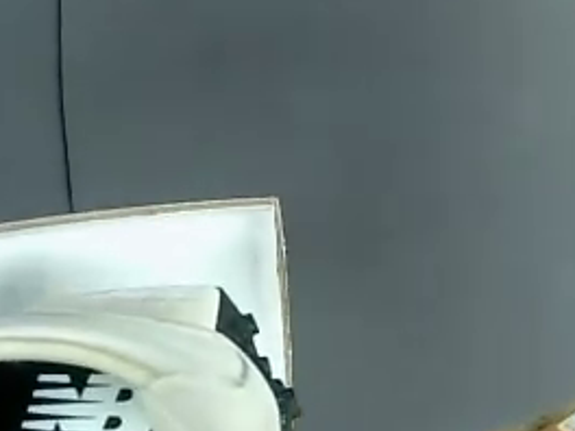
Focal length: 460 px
[request] How far does the camera sit from the point at x=565, y=35 (mm)?
[reply] 516 mm
[request] From the camera, how far is the point at x=436, y=201 (mm)?
[reply] 474 mm
[request] Estimate, in the real 3D scene, the distance from the point at x=436, y=201 to the point at x=565, y=35. Use mm.
[reply] 333 mm
[request] What's the depth to the point at x=541, y=92 (mm)?
[reply] 505 mm
[request] Based on this photo, what's the distance between the point at x=114, y=57 and the point at x=83, y=11 (mm)?
[reply] 62 mm
